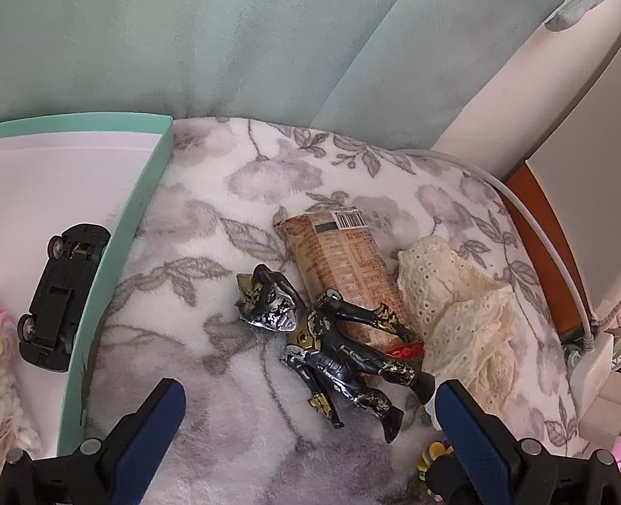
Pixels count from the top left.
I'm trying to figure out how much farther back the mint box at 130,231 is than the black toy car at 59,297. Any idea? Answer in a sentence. The front-to-back separation from the black toy car at 59,297 back to the mint box at 130,231 is 46 mm.
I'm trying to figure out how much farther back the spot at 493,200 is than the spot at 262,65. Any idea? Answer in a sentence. The front-to-back separation from the spot at 262,65 back to the spot at 493,200 is 104 mm.
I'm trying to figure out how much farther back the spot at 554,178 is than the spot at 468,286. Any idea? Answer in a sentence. The front-to-back separation from the spot at 468,286 back to the spot at 554,178 is 88 mm.
